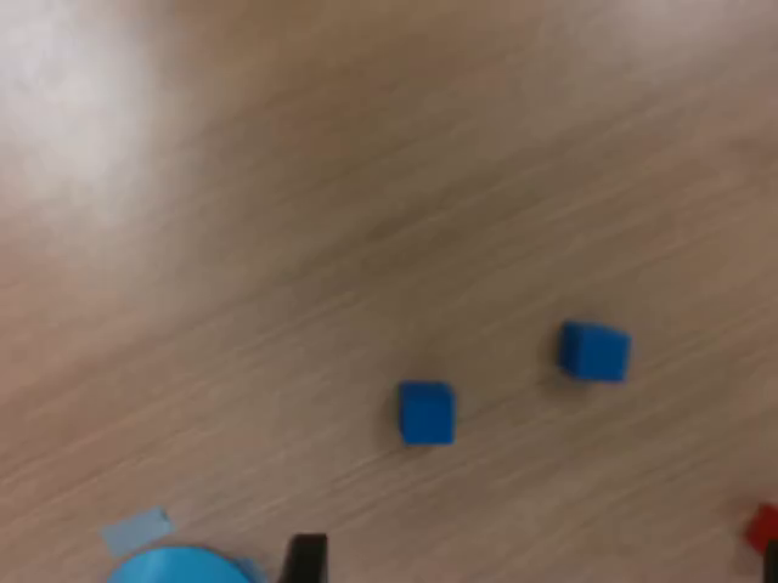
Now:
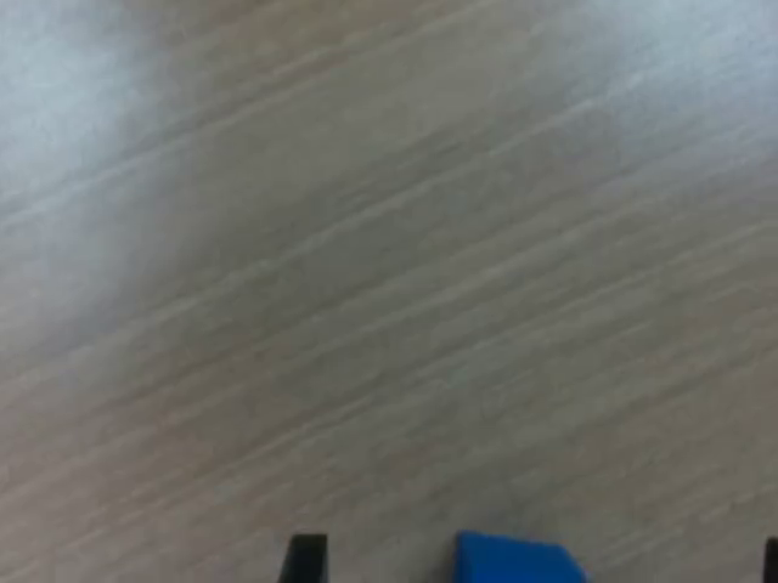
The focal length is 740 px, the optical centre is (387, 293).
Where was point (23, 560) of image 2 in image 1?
[364, 334]
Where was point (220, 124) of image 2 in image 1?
[461, 125]
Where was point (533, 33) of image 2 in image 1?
[613, 83]
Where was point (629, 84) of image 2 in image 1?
[656, 111]
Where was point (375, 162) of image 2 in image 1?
[534, 146]
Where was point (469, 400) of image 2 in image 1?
[571, 262]
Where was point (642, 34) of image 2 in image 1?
[665, 86]
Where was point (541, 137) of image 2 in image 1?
[614, 136]
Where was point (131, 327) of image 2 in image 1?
[415, 225]
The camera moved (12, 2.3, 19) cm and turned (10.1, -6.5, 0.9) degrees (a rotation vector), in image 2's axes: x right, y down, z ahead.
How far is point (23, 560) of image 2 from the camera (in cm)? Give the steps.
Same point in image 1: (364, 334)
Lens distortion: small
Corrected for the turn = (364, 334) rotated by (-10.1, 6.5, -0.9) degrees = (451, 468)
Shift in x = 451 - 23 = 428 px
Pixels from centre = 451 - 387 = 64 px
Depth = (focal length * move right - pixels from centre * move ahead) / shift = (740 * 12 - 64 * 19) / 428 = (8880 - 1216) / 428 = 7664 / 428 = 17.9 cm
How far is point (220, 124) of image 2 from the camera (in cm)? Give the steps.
Same point in image 1: (461, 125)
Lens distortion: small
Corrected for the turn = (461, 125) rotated by (-10.1, 6.5, -0.9) degrees = (543, 255)
Shift in x = 543 - 220 = 323 px
Pixels from centre = 543 - 387 = 156 px
Depth = (focal length * move right - pixels from centre * move ahead) / shift = (740 * 12 - 156 * 19) / 323 = (8880 - 2964) / 323 = 5916 / 323 = 18.3 cm
